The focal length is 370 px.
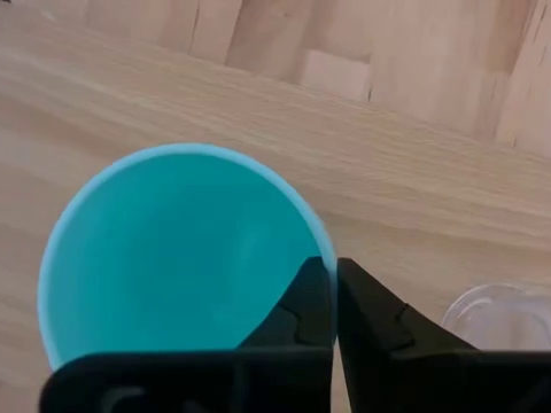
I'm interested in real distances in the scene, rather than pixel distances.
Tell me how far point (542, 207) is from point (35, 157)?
0.282m

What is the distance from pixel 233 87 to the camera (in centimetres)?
20.8

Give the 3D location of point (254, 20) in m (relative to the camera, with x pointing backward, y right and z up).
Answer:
(-0.249, -0.014, 0.124)

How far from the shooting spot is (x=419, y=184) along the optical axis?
0.200 meters

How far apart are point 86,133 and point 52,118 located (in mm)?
21

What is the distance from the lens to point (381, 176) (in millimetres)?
202

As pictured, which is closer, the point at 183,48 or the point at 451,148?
the point at 451,148

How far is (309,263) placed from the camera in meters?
0.100

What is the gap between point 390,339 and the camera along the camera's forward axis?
0.198ft

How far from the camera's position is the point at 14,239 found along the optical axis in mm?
216

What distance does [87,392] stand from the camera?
3.7cm

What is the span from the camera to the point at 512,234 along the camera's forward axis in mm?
193

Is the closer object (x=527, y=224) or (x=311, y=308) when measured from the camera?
(x=311, y=308)

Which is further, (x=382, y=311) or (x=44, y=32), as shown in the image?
(x=44, y=32)

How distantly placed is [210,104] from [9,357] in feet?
0.587

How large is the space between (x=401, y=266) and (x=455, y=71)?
0.454 ft

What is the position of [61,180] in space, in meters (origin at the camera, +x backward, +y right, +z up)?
(-0.214, -0.118, 0.014)

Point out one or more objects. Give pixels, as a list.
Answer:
- cyan mug (186,258)
